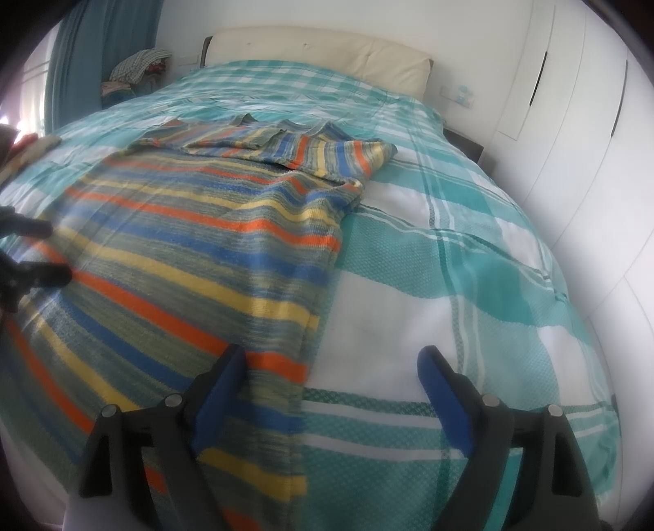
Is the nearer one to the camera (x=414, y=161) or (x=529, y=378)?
(x=529, y=378)

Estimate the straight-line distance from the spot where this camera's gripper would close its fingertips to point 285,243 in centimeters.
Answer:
6.6

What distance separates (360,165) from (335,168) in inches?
1.17

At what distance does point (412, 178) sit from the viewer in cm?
29.3

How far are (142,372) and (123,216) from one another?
0.14 m

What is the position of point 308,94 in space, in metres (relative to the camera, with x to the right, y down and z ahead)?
(-0.112, -0.909, 0.979)

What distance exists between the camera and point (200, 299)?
11.7 centimetres

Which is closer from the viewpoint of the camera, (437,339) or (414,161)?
(437,339)

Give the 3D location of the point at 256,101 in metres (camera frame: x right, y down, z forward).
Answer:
(-0.238, -0.567, 0.623)

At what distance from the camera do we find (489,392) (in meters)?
0.11

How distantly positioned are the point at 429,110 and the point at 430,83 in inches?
16.25

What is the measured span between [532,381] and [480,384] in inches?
2.00

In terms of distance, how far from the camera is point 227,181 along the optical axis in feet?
0.66

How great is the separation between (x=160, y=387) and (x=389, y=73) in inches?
69.58

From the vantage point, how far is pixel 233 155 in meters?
0.25

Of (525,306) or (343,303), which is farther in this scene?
(525,306)

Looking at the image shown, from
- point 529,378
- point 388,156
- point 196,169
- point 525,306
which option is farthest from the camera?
point 388,156

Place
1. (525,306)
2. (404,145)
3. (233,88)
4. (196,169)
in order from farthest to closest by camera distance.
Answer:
(233,88)
(404,145)
(196,169)
(525,306)

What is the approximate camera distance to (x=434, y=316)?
0.14 meters

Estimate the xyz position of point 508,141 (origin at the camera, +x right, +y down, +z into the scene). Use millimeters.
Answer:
(1186, -927, 1181)

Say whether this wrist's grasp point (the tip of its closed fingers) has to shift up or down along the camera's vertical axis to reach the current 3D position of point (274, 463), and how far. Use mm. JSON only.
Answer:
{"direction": "down", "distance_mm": 36}

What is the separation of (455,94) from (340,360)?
6.553 feet

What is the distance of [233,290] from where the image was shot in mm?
124

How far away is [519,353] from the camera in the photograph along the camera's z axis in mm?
133

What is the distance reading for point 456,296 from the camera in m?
0.15

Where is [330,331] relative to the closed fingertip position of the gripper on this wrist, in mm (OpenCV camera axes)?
(-2, -11, -5)

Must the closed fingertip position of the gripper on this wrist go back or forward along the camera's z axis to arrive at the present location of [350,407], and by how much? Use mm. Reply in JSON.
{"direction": "back", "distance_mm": 29}
